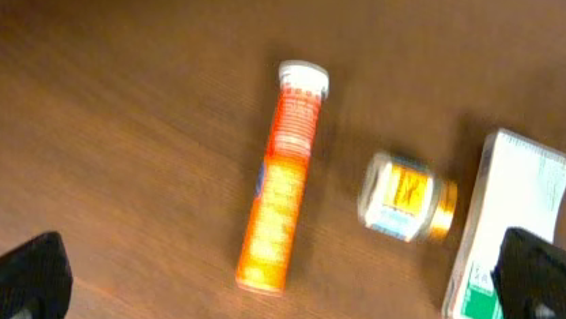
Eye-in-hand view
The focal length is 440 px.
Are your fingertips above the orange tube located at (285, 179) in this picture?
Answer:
No.
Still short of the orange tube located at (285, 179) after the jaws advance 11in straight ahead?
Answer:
No.
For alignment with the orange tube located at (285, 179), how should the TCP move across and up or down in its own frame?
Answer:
Left 0.1in / down 3.5in.
